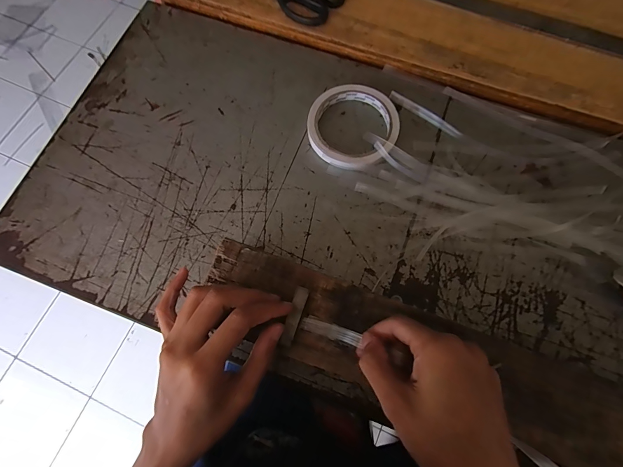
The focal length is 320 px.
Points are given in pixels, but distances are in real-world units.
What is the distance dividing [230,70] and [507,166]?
325 millimetres

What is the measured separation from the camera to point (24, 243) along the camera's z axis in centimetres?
31.8

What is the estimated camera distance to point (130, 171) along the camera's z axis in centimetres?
34.0

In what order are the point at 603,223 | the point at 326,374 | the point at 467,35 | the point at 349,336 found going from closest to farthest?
the point at 349,336
the point at 326,374
the point at 603,223
the point at 467,35

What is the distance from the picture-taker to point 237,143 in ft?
1.142

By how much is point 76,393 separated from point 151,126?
1212 millimetres

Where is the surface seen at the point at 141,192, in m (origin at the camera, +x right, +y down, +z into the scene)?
(-0.174, -0.042, 0.333)

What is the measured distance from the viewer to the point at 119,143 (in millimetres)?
352

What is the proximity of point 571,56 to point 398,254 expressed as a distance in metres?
0.306

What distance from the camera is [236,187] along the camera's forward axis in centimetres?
33.5

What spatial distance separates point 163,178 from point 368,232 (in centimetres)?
21.8

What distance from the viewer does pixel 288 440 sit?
41.1 cm

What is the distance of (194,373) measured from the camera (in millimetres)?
196

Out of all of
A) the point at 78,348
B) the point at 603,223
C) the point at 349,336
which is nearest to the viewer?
the point at 349,336

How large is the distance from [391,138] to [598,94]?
0.754 ft

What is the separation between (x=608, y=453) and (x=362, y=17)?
45.9cm

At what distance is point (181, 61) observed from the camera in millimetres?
380

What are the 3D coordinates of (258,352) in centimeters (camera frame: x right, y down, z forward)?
(-3.6, 8.2, 22.3)

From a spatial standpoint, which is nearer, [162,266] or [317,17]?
[162,266]

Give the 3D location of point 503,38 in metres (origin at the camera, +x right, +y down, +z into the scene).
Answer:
(0.219, -0.222, 0.369)

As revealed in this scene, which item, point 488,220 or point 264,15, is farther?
point 264,15

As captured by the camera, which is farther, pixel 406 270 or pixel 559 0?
pixel 559 0

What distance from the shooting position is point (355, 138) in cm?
35.3
